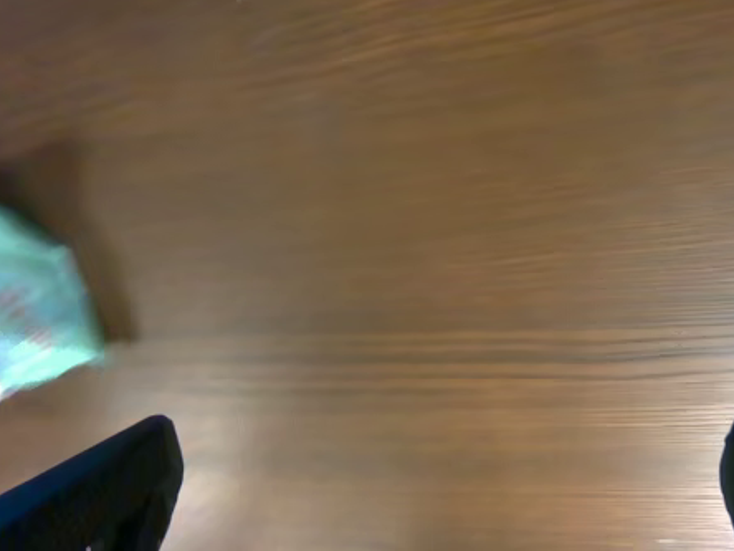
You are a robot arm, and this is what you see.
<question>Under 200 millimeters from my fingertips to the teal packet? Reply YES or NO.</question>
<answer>NO</answer>
